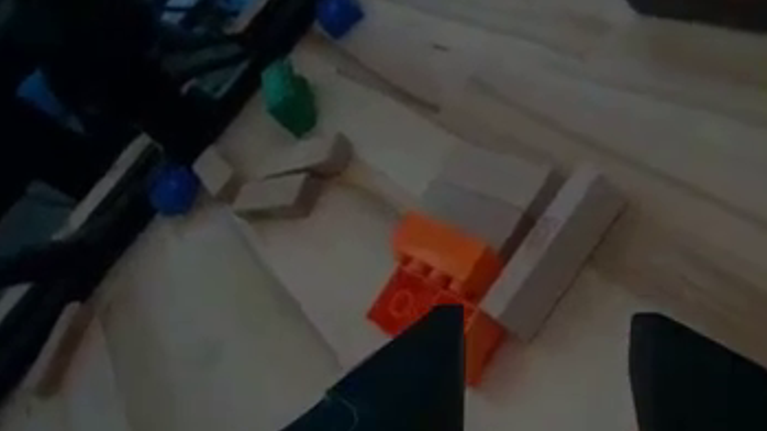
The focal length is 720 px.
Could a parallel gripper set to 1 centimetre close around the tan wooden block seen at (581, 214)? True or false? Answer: False.
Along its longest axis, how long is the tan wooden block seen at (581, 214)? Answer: 7.5 centimetres.
